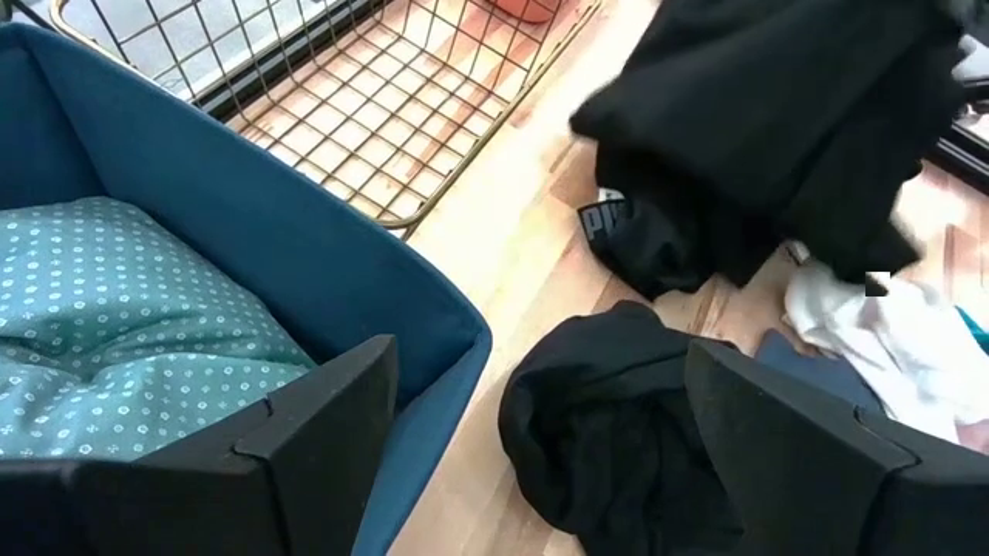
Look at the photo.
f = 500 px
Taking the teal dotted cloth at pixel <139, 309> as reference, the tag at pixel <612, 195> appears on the right side in the photo.
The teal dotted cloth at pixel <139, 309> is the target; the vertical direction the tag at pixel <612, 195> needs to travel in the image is down.
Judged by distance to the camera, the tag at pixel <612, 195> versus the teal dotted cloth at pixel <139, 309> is farther.
